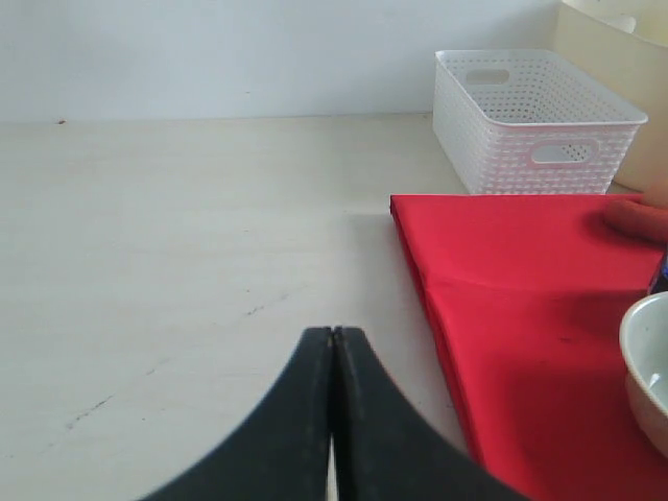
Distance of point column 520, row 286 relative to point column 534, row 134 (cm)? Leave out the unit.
14.4
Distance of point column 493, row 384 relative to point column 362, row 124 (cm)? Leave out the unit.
42.1
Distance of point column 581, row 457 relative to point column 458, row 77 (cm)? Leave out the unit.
47.7
